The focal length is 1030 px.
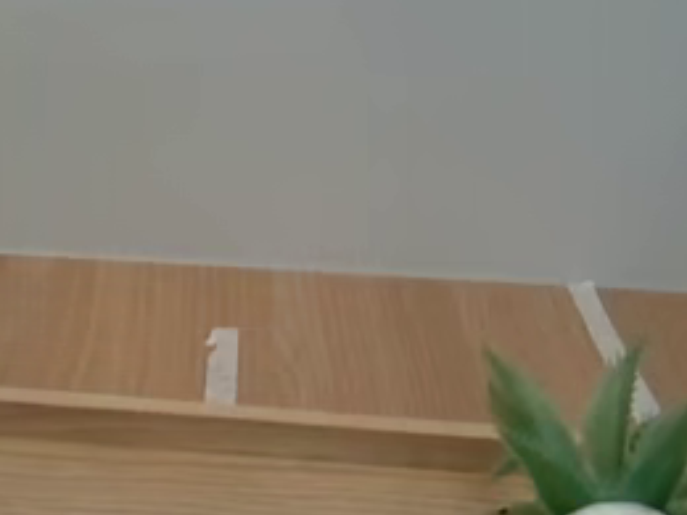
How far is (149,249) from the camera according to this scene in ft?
1.59

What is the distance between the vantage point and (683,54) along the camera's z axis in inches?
18.21

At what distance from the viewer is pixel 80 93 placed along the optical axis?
1.476ft

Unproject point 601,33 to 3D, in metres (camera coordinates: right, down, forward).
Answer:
(0.102, -0.090, 0.456)

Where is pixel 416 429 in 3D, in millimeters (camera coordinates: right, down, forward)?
(24, 58, 347)

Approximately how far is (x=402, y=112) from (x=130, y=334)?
15.2 centimetres

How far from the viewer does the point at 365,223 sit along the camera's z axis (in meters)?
0.49

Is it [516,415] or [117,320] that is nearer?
[516,415]

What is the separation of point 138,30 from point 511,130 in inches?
6.55

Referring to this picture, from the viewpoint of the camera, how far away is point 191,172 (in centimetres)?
47.0

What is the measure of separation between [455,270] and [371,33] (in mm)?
121

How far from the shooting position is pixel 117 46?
1.451 feet

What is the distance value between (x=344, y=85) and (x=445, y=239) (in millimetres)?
88

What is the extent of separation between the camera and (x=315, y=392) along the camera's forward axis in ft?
1.32

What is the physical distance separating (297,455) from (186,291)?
0.463ft

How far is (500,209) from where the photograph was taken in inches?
19.27

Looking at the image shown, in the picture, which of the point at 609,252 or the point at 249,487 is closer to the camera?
the point at 249,487

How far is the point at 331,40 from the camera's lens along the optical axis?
0.45 meters

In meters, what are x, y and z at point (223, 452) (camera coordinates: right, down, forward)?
(-0.041, 0.067, 0.345)

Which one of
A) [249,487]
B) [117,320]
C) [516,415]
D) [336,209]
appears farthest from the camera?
[336,209]

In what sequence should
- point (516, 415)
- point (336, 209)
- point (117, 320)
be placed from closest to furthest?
point (516, 415) → point (117, 320) → point (336, 209)

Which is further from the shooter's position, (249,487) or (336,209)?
(336,209)

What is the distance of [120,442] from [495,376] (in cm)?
12.8
